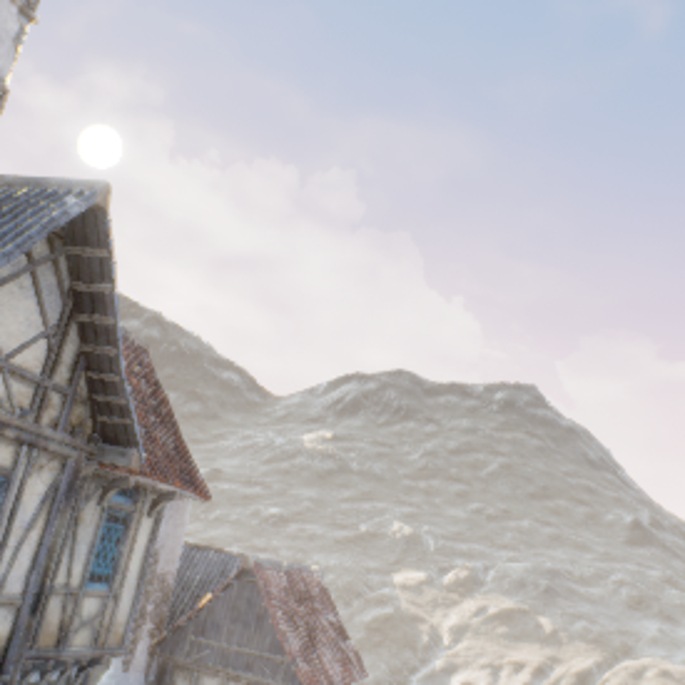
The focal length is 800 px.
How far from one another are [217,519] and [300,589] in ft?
187

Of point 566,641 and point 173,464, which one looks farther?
point 566,641

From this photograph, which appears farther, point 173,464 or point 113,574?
point 173,464

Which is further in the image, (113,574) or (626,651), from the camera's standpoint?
(626,651)

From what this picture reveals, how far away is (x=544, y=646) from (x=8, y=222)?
203 ft

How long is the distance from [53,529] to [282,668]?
12472 millimetres

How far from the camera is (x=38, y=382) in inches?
397

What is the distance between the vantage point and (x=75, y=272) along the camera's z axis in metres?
10.4

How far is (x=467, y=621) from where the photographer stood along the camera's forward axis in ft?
215

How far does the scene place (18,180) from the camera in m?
10.3

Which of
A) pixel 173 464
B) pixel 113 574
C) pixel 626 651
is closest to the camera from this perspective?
pixel 113 574

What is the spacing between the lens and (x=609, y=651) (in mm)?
62374

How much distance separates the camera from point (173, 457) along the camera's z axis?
15609 mm

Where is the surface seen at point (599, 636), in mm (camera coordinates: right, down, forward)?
(21113, 24034, 64995)

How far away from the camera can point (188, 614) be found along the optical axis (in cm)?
2198

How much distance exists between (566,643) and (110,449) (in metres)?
60.5

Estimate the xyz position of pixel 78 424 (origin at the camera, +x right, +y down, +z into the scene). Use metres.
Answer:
(-3.55, 1.11, 10.96)

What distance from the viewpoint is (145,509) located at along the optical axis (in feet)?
48.6

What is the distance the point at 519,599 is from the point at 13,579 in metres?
67.4

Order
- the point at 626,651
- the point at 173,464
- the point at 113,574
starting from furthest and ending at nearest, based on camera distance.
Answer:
1. the point at 626,651
2. the point at 173,464
3. the point at 113,574

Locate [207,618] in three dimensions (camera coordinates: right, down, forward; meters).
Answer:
(-3.63, 7.56, 22.10)

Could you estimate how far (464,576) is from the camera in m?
74.5

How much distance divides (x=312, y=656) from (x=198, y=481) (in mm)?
9180
